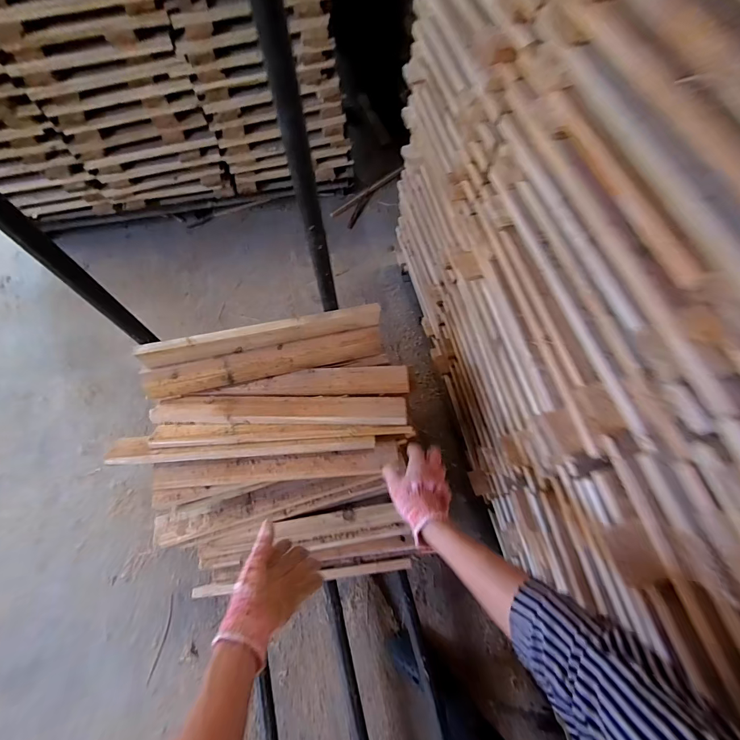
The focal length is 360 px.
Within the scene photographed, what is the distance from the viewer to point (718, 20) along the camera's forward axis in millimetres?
250

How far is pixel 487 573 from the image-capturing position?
16.25 inches

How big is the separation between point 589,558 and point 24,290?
7.353 ft

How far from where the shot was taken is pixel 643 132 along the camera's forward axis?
33.5cm

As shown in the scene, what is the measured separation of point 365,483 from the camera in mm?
783

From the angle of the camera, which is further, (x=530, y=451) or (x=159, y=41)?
(x=159, y=41)

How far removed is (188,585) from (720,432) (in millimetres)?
1277

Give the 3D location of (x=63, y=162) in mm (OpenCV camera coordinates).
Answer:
(-1185, -805, 1386)

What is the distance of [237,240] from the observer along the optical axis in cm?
165.7

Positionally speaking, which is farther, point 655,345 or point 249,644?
point 249,644

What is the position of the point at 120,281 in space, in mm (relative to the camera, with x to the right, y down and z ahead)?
(-1146, -406, 1643)

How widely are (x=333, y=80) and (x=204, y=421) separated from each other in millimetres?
1370

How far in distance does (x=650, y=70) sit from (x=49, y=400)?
72.10 inches

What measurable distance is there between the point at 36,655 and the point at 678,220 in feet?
5.54

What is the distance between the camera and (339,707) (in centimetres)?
93.6

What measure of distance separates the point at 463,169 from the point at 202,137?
1235mm

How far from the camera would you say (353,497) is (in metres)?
0.78

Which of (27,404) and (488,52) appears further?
(27,404)

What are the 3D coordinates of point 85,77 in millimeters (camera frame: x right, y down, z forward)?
(-949, -976, 1194)

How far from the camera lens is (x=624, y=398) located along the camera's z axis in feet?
1.38

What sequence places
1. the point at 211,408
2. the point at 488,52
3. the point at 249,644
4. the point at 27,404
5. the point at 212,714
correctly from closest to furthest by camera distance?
the point at 212,714, the point at 249,644, the point at 488,52, the point at 211,408, the point at 27,404

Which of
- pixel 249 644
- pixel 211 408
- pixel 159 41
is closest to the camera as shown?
pixel 249 644

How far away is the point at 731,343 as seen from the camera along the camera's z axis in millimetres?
287
